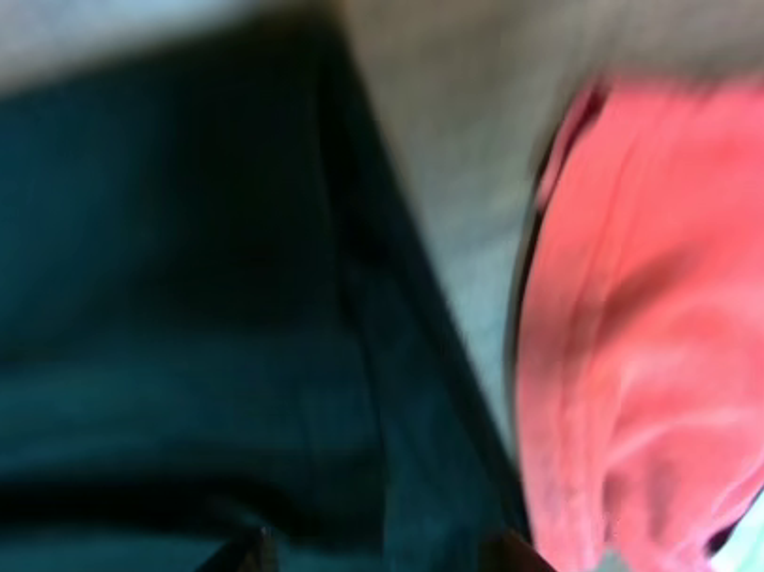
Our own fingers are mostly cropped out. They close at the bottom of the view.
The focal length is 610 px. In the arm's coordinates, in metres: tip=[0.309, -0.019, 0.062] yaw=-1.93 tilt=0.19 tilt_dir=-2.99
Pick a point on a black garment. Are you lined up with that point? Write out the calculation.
Black garment: pixel (123, 364)
Spot straight below the gripper: (350, 321)
Error right in the picture ~ -0.058 m
Error up in the picture ~ -0.011 m
Picture right, in the arm's axes = (cos(yaw), sin(yaw)) = (cos(-1.93), sin(-1.93)) = (-0.352, -0.936)
Picture up, in the arm's axes = (-sin(yaw), cos(yaw)) = (0.936, -0.352)
Move = error right * picture right + error up * picture up = -0.058 * (-0.352, -0.936) + (-0.011) * (0.936, -0.352) = (0.010, 0.058) m
Goal = tip + move = (0.309, -0.019) + (0.010, 0.058) = (0.319, 0.039) m
Distance to move = sqrt(0.010**2 + 0.058**2) = 0.059 m
Lined up (within 0.02 m)? 0.059 >= 0.02, so no
